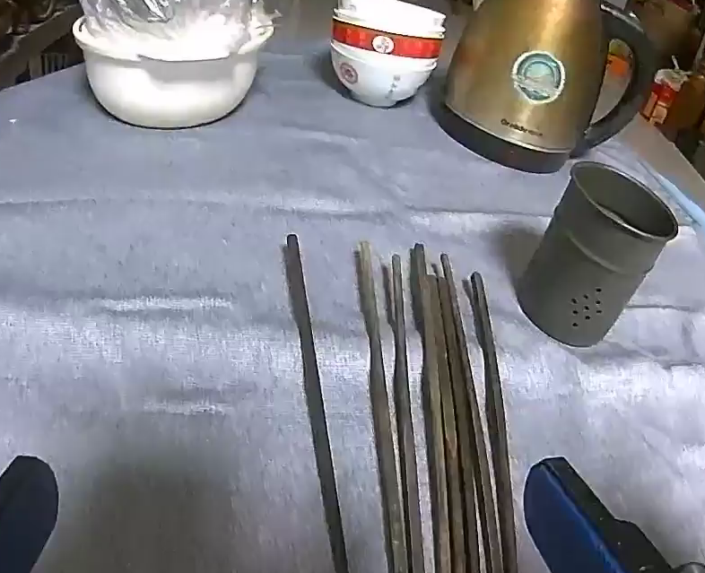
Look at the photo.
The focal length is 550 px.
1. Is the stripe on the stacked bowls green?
No, it's red.
2. Compute the depth of the grey cloth at (127,370) in camera coordinates. Use inches. Leave out the unit.
10.3
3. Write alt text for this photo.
Wooden chopsticks lie on a grey cloth near a perforated grey cup, with bowls and a kettle behind.
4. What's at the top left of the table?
A white bowl with clear plastic
